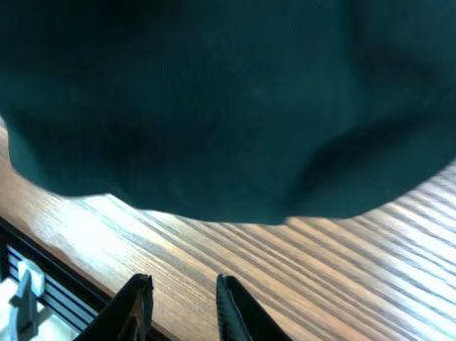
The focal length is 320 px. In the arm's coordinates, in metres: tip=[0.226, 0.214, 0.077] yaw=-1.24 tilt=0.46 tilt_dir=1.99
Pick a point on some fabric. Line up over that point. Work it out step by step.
Fabric: pixel (238, 108)
Going straight down, the gripper lands at: (263, 167)
Error right in the image ≈ -0.016 m
Error up in the image ≈ 0.030 m
Image right, in the arm's axes = (cos(yaw), sin(yaw)) = (cos(-1.24), sin(-1.24)) = (0.325, -0.946)
Image up, in the arm's axes = (-sin(yaw), cos(yaw)) = (0.946, 0.325)
Move = error right * image right + error up * image up = -0.016 * (0.325, -0.946) + 0.030 * (0.946, 0.325) = (0.023, 0.025) m
Target = tip + move = (0.226, 0.214) + (0.023, 0.025) = (0.249, 0.239) m
Length of the move = sqrt(0.023^2 + 0.025^2) = 0.034 m
Already lined up (within 0.02 m)? 0.034 >= 0.02, so no
